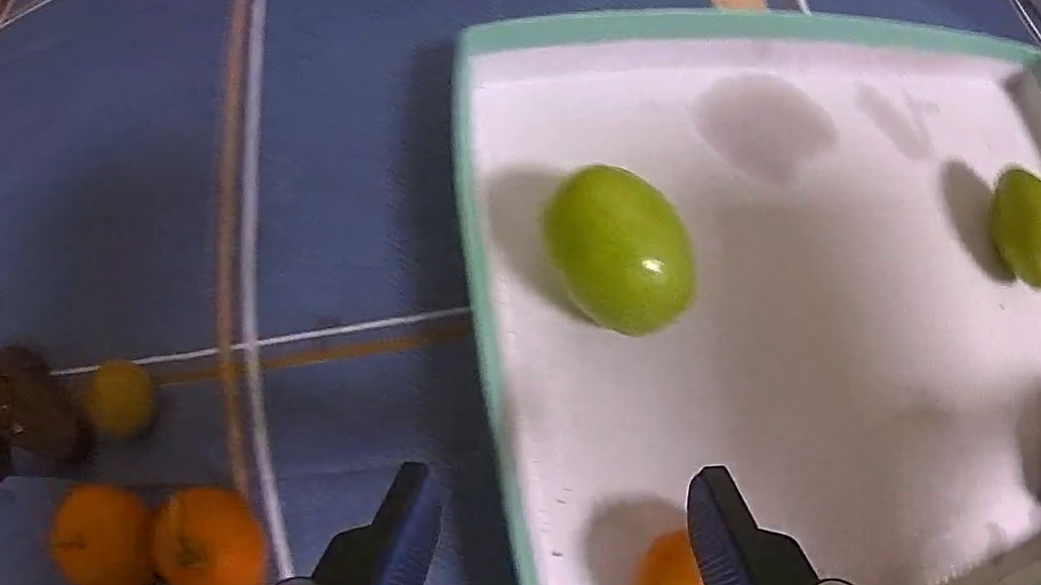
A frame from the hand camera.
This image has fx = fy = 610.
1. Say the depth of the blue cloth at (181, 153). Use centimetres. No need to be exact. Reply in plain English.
Roughly 20 cm from the viewpoint.
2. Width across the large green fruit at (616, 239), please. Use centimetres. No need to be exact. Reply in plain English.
About 4 cm, judging by the image.
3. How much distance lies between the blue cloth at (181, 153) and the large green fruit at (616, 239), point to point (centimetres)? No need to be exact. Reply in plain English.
Estimated: 17 cm.
